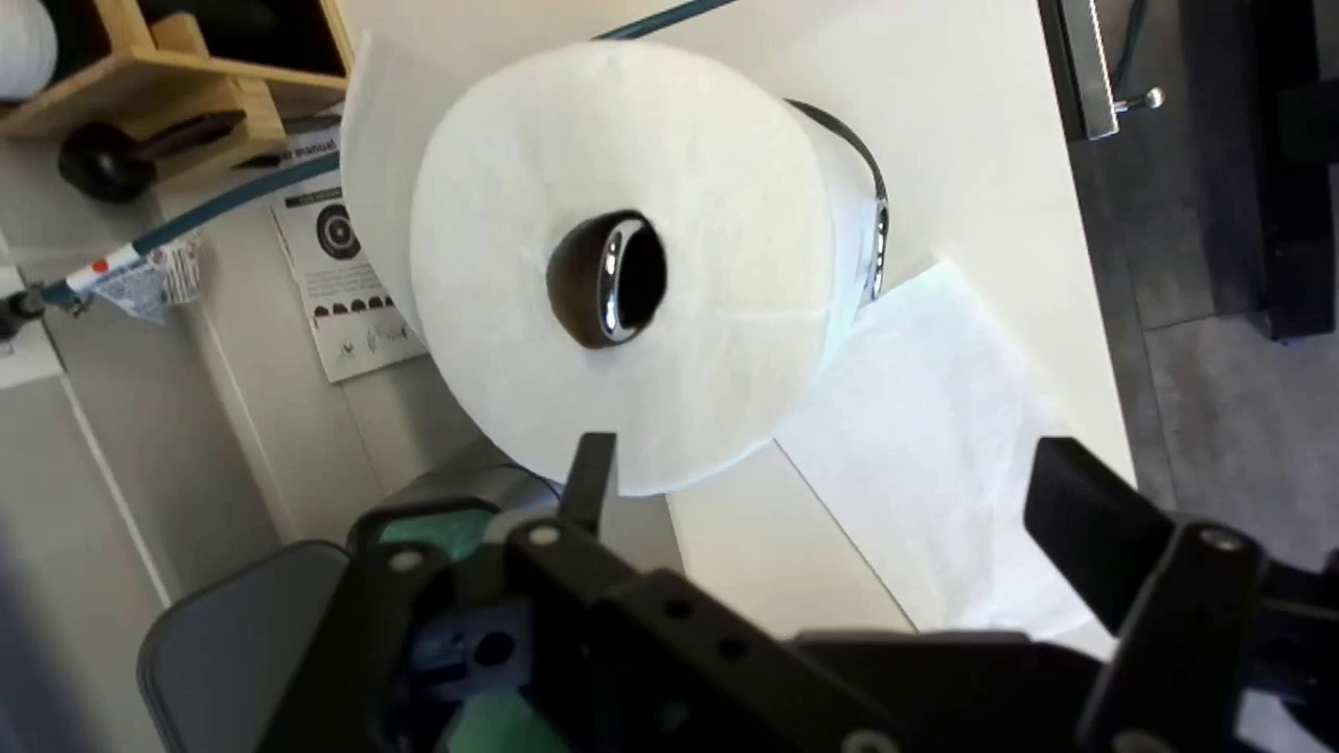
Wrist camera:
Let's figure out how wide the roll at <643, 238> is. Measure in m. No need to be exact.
0.14 m
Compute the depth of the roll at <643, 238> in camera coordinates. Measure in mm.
233 mm
